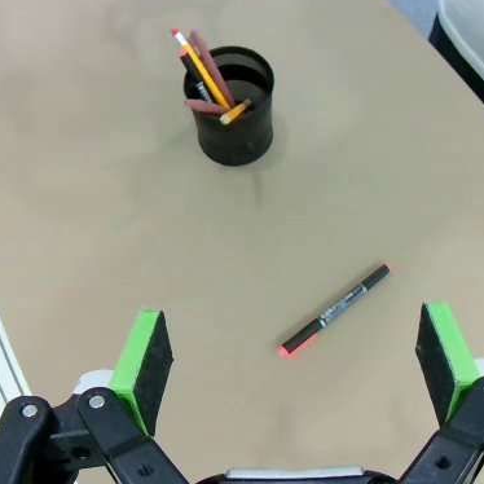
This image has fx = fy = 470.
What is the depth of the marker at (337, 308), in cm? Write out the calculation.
Real size: about 13.4 cm
Endpoints: (281, 355), (389, 267)
Apparent size = sqrt((389 - 281)^2 + (355 - 267)^2) = 139 px
Depth = focal length * real size / apparent size = 470 * 13.4 / 139 = 45.3 cm
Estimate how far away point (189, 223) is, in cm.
46.7
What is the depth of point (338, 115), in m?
0.519
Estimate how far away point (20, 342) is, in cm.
40.9
